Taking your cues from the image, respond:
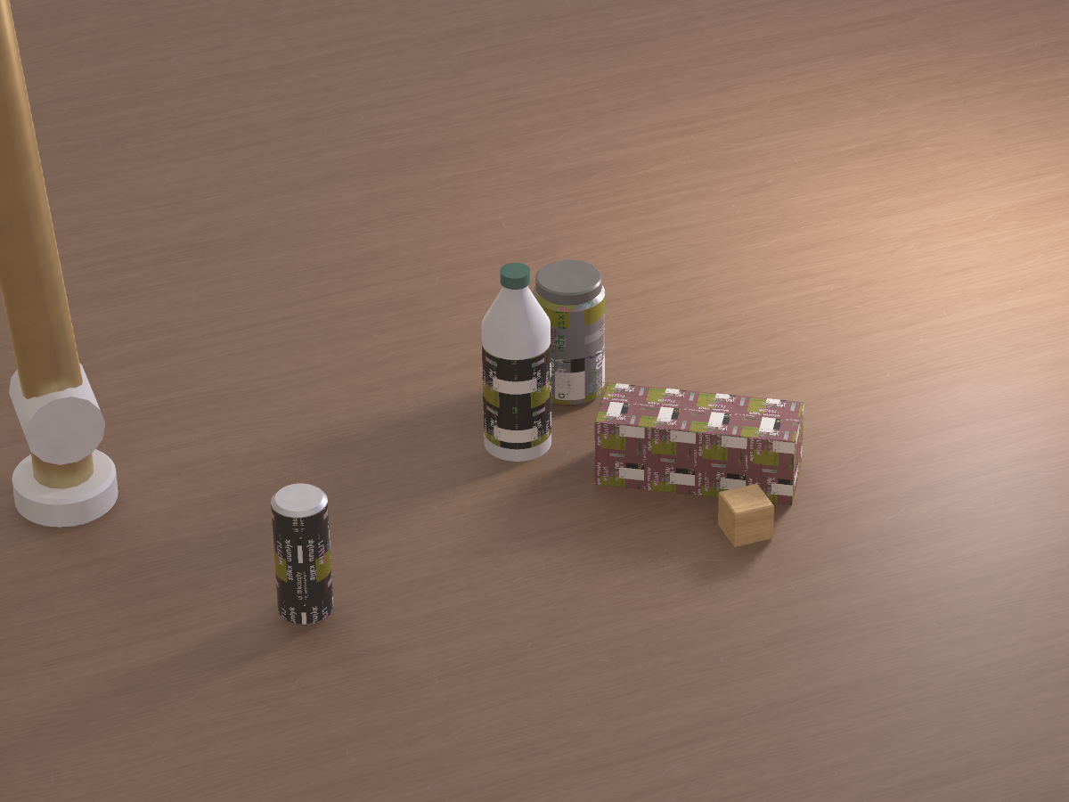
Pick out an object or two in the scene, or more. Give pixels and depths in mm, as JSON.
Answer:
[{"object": "jar", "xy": [574, 329], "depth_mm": 3426}, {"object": "can", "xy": [302, 553], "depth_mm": 3128}]

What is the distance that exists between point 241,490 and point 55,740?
416mm

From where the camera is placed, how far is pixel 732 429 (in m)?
3.311

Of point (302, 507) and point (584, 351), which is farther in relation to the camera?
point (584, 351)

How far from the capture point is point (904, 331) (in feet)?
11.804

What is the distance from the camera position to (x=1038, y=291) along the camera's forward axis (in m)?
3.662

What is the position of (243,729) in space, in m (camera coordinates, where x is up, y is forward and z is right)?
(-0.300, 3.053, -0.266)

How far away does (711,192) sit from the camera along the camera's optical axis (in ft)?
12.628

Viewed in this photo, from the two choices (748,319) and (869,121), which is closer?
(748,319)

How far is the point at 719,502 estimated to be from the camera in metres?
3.290

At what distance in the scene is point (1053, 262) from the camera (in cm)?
371.3

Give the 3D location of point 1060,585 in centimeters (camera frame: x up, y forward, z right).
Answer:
(-17.8, 322.0, 50.7)

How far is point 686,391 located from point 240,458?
1.511 feet

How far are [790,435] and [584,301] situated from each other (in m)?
0.268

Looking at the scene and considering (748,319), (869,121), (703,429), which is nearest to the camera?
(703,429)

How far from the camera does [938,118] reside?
3986 mm

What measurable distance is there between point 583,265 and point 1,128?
668 mm

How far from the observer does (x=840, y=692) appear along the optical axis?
308.8cm
